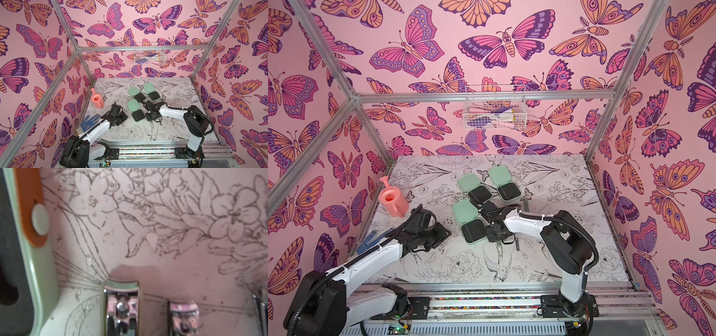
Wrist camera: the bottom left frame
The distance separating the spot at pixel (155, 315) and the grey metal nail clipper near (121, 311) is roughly 0.8 inches.
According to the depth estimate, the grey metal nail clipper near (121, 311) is 3.4 inches from the camera.
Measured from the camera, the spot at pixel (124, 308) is 3.4 inches away.
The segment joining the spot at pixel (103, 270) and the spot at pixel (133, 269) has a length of 0.6 inches.
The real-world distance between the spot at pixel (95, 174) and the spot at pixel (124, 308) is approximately 2.2 inches.
